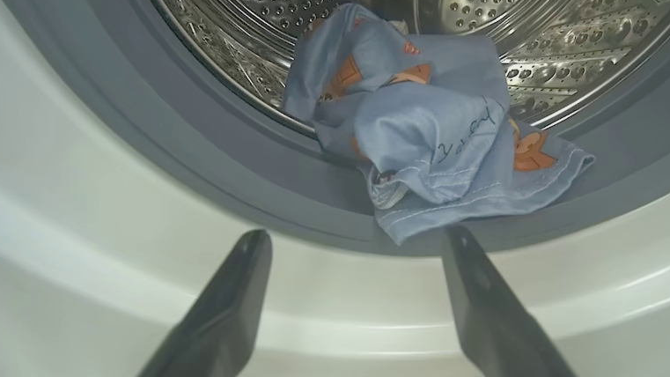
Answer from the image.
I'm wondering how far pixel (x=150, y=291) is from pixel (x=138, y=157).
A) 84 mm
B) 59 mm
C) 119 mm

A

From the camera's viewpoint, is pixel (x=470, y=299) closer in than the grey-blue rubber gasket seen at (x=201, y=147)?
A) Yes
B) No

A

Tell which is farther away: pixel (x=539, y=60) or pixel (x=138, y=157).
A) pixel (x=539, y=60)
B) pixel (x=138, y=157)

A

